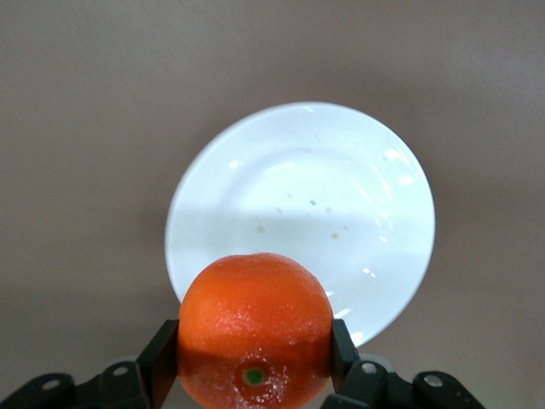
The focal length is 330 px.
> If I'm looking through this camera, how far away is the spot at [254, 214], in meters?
0.28 m.
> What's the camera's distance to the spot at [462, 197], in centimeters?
32 cm.
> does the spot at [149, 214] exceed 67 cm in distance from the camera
No.
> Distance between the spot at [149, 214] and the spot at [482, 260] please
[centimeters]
34 cm.
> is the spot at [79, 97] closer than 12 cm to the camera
No.
